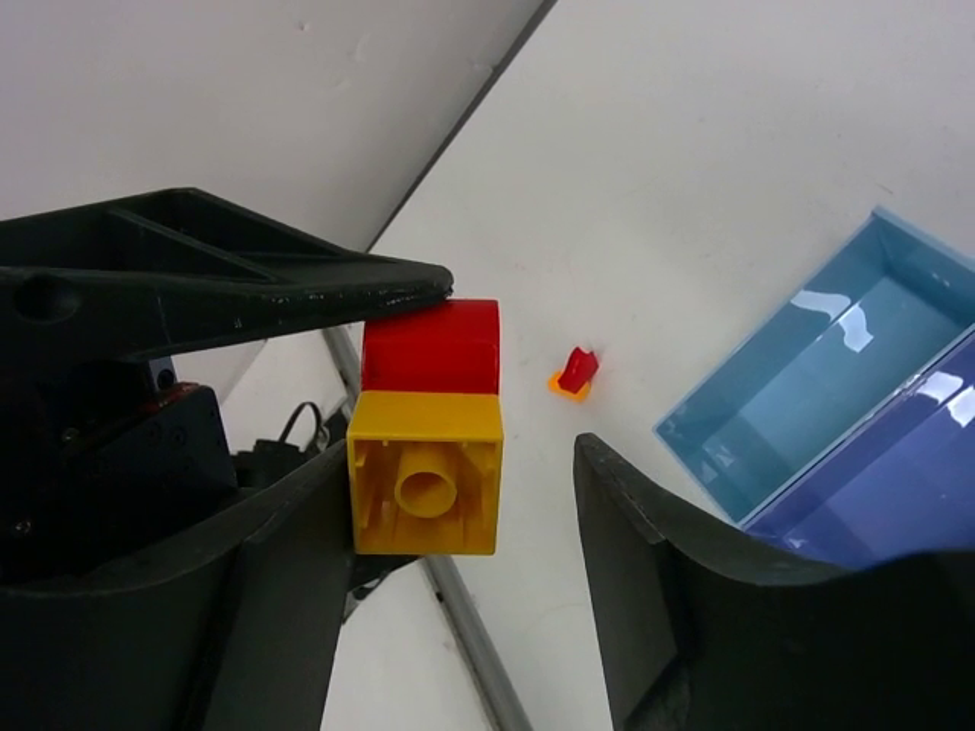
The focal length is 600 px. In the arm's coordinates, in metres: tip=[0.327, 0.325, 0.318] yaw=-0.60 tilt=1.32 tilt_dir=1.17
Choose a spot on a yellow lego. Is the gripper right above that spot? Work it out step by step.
Yellow lego: pixel (424, 450)
Where the gripper would land: (469, 447)
Error right in the picture ≈ 0.010 m, after correcting for the viewing angle (in raw pixels, the point is left of the landing spot)
Error up in the picture ≈ -0.007 m
Picture right, in the arm's axes = (cos(yaw), sin(yaw)) = (cos(-0.60), sin(-0.60)) = (0.825, -0.565)
Picture up, in the arm's axes = (-sin(yaw), cos(yaw)) = (0.565, 0.825)
Move = error right × picture right + error up × picture up = 0.010 × (0.825, -0.565) + (-0.007) × (0.565, 0.825) = (0.004, -0.011) m
Goal = tip + move = (0.327, 0.325) + (0.004, -0.011) = (0.331, 0.314) m
Distance to move = √(0.004² + (-0.011)²) = 0.012 m
Lined up (within 0.02 m)? 0.012 < 0.02, so yes
